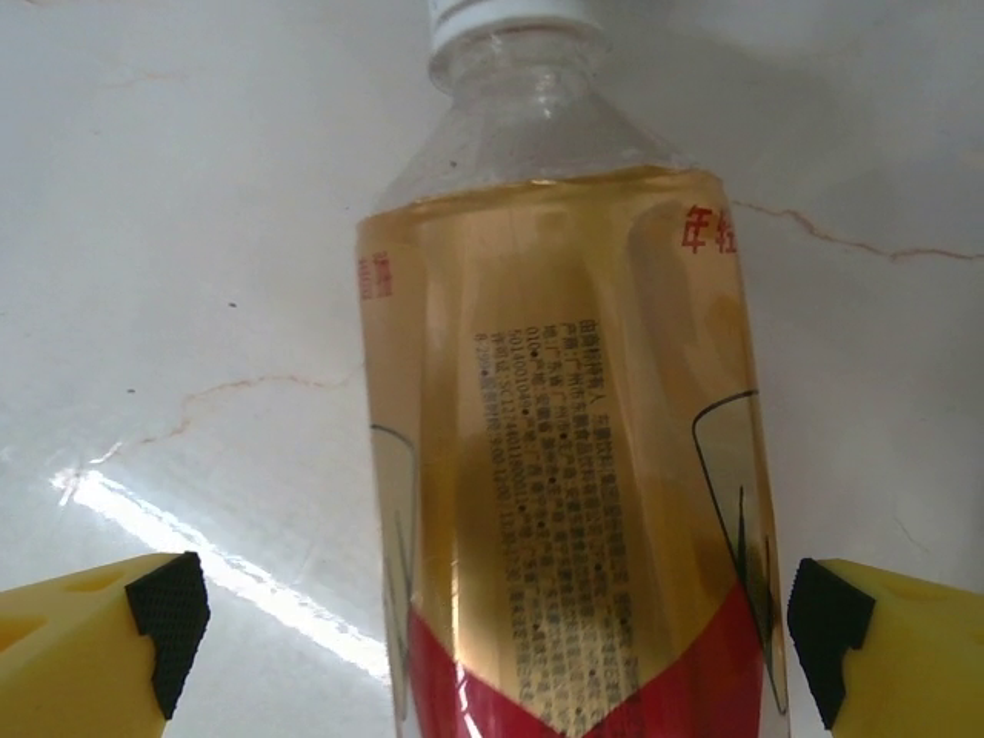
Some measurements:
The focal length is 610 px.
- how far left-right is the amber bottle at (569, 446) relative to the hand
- Roughly 0.9 centimetres to the right.
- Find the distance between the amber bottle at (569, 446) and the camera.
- Roughly 8.1 centimetres from the viewpoint.
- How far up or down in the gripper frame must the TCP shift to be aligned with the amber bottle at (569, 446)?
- Shift 2.7 centimetres up to line up.
